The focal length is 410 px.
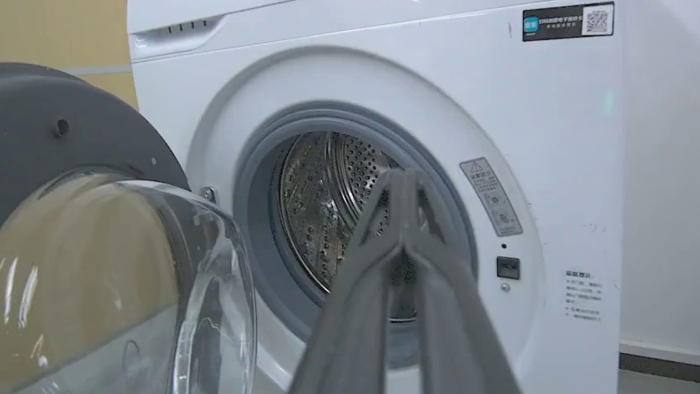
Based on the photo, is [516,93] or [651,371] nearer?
[516,93]

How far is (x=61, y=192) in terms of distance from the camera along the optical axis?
31.1 cm

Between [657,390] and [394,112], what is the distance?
0.828 m

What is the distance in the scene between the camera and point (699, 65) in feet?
2.038

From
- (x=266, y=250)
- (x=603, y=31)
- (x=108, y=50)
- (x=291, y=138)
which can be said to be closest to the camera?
(x=603, y=31)

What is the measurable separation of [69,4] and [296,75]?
817mm

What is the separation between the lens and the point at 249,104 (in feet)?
1.707

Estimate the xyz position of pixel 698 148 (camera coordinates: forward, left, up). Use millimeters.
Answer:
(653, -620, 84)

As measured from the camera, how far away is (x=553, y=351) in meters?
0.378

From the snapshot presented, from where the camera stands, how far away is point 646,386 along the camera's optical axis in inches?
31.17

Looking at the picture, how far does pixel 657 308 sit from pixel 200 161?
0.881 meters

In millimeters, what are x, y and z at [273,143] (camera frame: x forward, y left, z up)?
(516, 94, 68)

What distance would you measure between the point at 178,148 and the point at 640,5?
0.799m

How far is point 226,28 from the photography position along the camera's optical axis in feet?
1.619

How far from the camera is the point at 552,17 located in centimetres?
29.6

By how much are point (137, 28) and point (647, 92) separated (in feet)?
2.755

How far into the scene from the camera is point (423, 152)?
1.342ft

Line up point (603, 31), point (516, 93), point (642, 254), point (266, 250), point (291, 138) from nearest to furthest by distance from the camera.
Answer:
point (603, 31) < point (516, 93) < point (291, 138) < point (266, 250) < point (642, 254)

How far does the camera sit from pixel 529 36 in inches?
12.18

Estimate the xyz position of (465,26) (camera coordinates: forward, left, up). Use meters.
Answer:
(0.337, -0.101, 0.149)

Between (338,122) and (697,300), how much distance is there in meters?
0.783

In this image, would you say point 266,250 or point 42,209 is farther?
point 266,250
